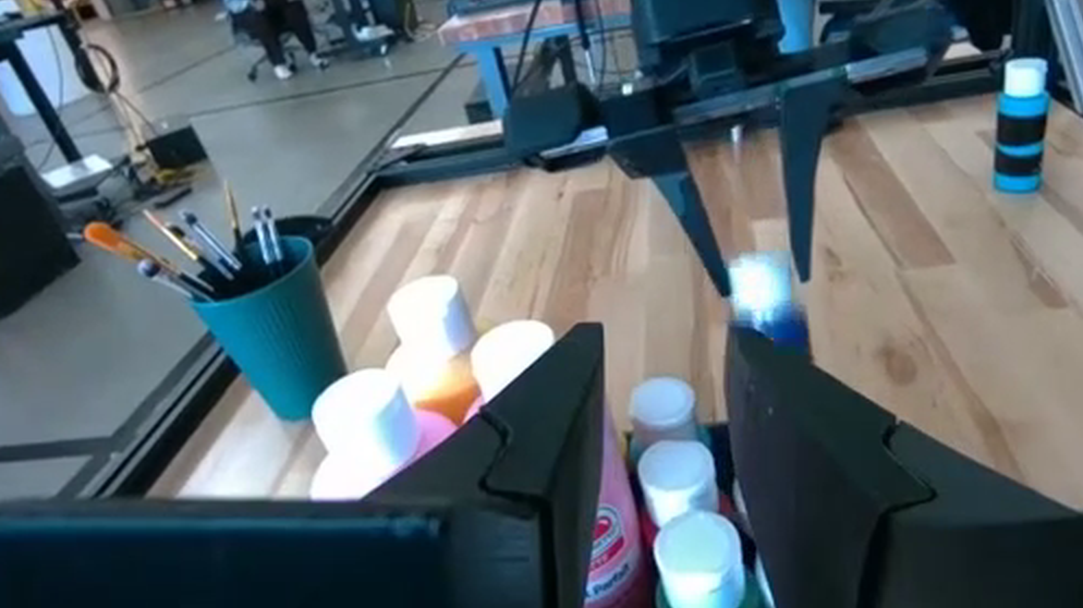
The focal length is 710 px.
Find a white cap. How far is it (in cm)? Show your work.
Pixel: (698, 539)
Edge pixels: (661, 574), (741, 561)
Apparent span = √((741 − 661)² + (574 − 561)²) = 81 px
Actual span ≈ 2.4 cm
Distance = focal length × actual span / apparent span = 710 × 2.4 / 81 = 21.0 cm
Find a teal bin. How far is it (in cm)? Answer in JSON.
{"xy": [273, 330], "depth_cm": 43.9}
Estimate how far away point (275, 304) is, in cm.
43.4
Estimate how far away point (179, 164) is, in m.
3.734
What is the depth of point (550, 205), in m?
0.705
